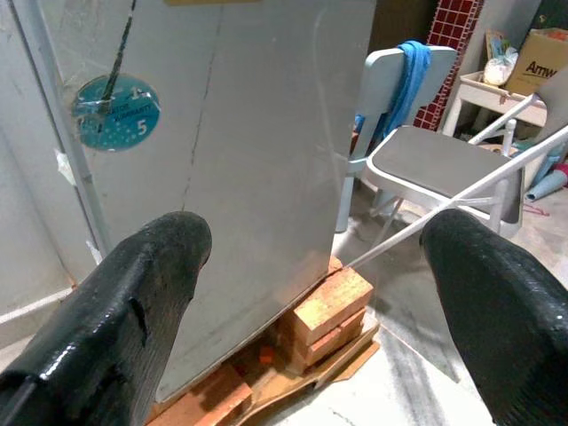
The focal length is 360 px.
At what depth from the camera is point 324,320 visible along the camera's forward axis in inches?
30.26

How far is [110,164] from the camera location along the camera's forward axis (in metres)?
0.327

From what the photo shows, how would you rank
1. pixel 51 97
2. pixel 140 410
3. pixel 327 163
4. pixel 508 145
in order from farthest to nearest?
pixel 508 145 > pixel 327 163 > pixel 51 97 > pixel 140 410

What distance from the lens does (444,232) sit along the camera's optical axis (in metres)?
0.092

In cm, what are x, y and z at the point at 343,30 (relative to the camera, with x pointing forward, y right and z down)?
(48.0, 8.1, -24.0)

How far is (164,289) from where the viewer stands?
0.072m

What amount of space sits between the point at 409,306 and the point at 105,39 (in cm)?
100.0

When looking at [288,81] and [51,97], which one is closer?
[51,97]

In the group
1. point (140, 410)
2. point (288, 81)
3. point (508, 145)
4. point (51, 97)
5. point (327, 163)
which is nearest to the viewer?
point (140, 410)

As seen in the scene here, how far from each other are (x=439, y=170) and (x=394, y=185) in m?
0.137

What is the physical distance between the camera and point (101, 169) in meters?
0.323

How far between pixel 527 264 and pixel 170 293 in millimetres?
72

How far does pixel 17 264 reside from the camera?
2.580 feet

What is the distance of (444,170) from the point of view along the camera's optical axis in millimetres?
892

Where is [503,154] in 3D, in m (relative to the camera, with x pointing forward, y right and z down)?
(1.033, 0.641, -0.159)

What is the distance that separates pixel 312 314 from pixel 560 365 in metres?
0.748

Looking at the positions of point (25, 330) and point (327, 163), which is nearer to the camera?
point (327, 163)

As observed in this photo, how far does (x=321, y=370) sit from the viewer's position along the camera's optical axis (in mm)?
815

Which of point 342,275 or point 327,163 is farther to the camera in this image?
point 342,275

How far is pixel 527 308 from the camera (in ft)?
0.205

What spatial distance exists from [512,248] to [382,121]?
3.528ft

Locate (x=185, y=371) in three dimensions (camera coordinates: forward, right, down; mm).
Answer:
(582, -158, 263)

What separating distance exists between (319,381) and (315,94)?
2.044 feet
